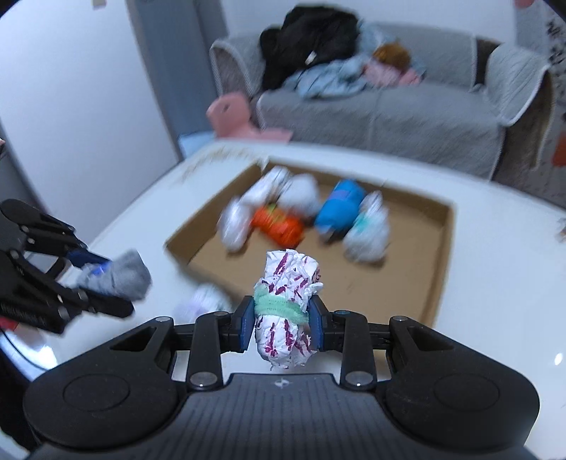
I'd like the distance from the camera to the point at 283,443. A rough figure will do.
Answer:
4 cm
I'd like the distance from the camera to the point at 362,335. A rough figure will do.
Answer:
8 cm
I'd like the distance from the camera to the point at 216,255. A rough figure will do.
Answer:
32 cm
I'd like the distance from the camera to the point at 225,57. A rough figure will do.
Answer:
80 cm
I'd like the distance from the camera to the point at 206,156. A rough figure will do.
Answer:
53 cm
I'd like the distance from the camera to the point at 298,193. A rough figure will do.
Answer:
31 cm
